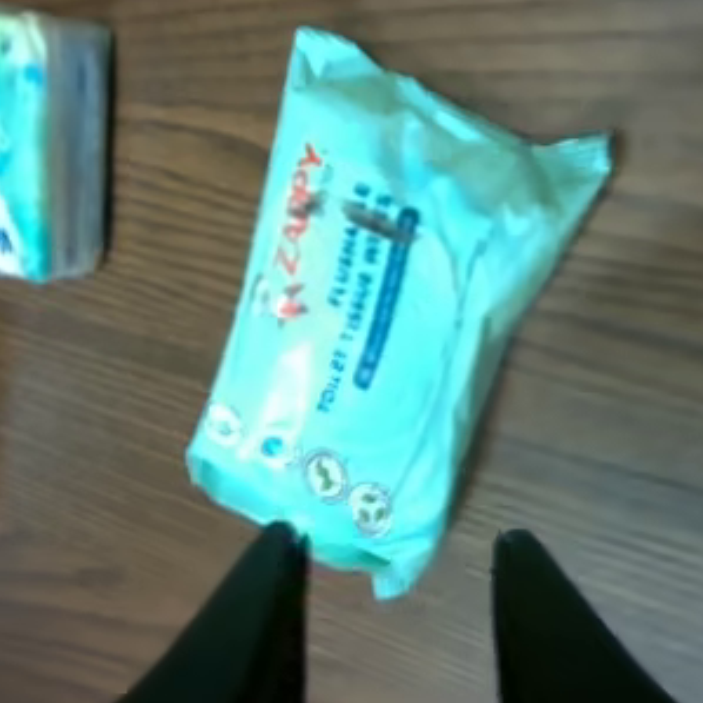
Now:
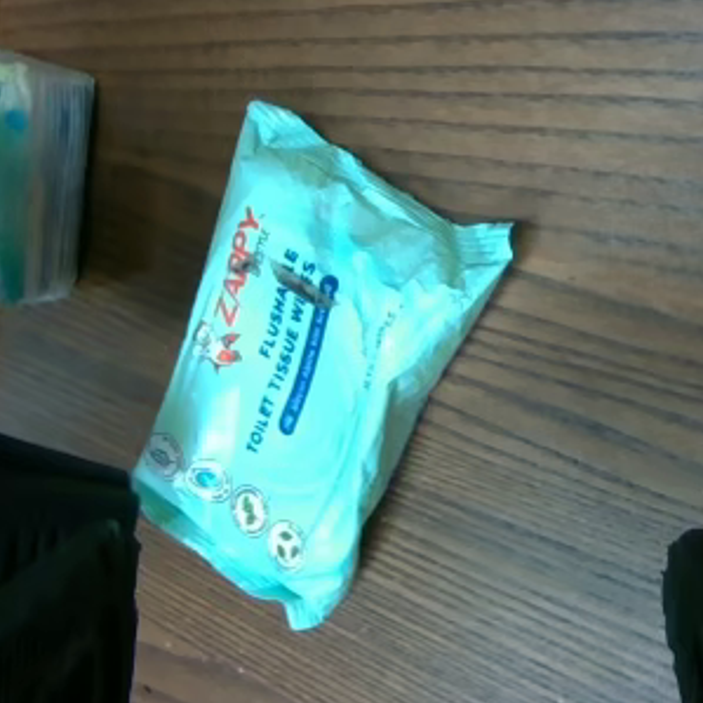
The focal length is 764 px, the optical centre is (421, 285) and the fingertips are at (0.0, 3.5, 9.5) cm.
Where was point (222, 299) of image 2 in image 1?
[281, 248]
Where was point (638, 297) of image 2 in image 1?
out of view
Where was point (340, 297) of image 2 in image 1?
[422, 230]
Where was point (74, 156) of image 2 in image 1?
[93, 113]
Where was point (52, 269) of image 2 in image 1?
[79, 238]
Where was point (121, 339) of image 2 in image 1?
[157, 310]
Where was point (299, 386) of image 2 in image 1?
[376, 334]
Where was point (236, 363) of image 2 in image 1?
[302, 316]
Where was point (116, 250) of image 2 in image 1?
[144, 213]
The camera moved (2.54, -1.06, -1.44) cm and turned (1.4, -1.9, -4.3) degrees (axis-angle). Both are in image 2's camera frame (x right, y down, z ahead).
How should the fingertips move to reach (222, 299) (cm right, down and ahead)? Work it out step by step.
Same point in image 1: (281, 248)
Lens distortion: small
With the camera's turn undone = (281, 248) rotated by (-1.4, 1.9, 4.3) degrees = (310, 257)
Shift in x = 310 - 222 = 88 px
Pixels from centre = 310 - 421 = -111 px
Depth = (focal length · move right - pixels from centre · move ahead) / shift = (764 · 2.54 - (-111) · (-1.44)) / 88 = (1940.56 - 159.84) / 88 = 1780.72 / 88 = 20.2 cm
Right of the camera = (x - centre x) · depth / focal length = (222 - 421) · 20.2 / 764 = -5.3 cm
Down from the camera = (y - centre y) · depth / focal length = (299 - 285) · 20.2 / 764 = 0.4 cm
Offset = (right, down, depth) - fingertips = (-5.3, 0.4, 20.2) - (0.0, 3.5, 9.5) = (-5.3, -3.1, 10.7) cm
Would closing now pinch that exact spot? no
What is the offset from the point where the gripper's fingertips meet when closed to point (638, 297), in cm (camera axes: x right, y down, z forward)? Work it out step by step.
Same point in image 1: out of view, so can't triangulate
Depth ≈ 17.5 cm
Right of the camera = (x - centre x) · depth / focal length = (638 - 421) · 17.5 / 764 = 5.0 cm
Down from the camera = (y - centre y) · depth / focal length = (297 - 285) · 17.5 / 764 = 0.3 cm
Offset = (right, down, depth) - fingertips = (5.0, 0.3, 17.5) - (0.0, 3.5, 9.5) = (5.0, -3.2, 8.0) cm
Would closing now pinch that exact spot? no
